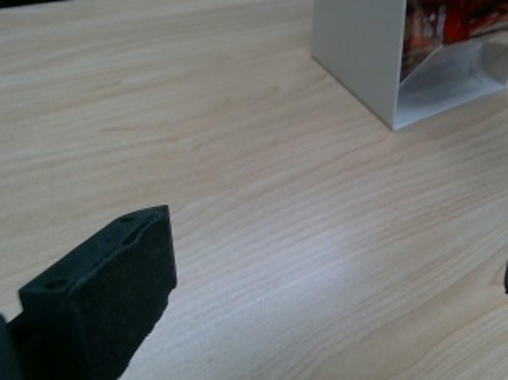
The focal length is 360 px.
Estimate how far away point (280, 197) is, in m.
0.237
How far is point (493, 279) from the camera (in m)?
0.208
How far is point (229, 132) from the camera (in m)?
0.274
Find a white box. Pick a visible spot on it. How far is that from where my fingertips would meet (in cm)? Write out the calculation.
Where the fingertips would meet: pixel (335, 224), depth ≈ 11.4 cm
White box: pixel (360, 25), depth ≈ 27.1 cm
Ahead = object depth - fingertip depth = 27.1 - 11.4 = 15.7 cm
Right of the fingertips ≈ 3.2 cm
Down from the fingertips ≈ -13.9 cm
Straight-line distance = √(ahead² + right² + down²) = √(15.7² + 3.2² + (-13.9)²) = 21.2 cm
